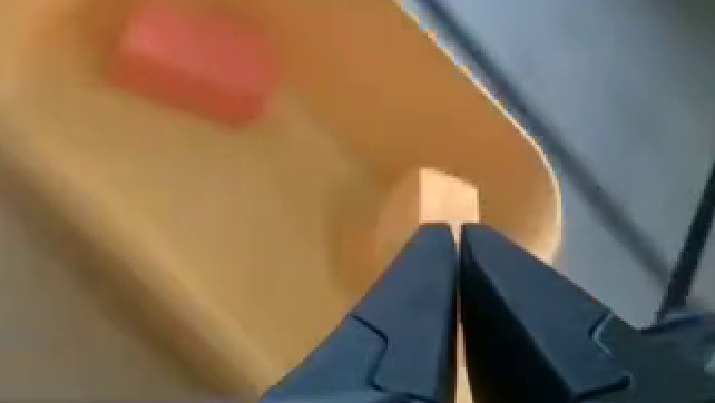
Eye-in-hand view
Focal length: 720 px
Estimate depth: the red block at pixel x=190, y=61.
277 mm
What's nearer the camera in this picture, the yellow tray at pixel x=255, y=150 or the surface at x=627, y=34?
The yellow tray at pixel x=255, y=150
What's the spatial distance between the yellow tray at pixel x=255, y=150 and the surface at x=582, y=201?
1749 mm
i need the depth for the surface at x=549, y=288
82 mm
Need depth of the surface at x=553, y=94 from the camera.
2039 mm
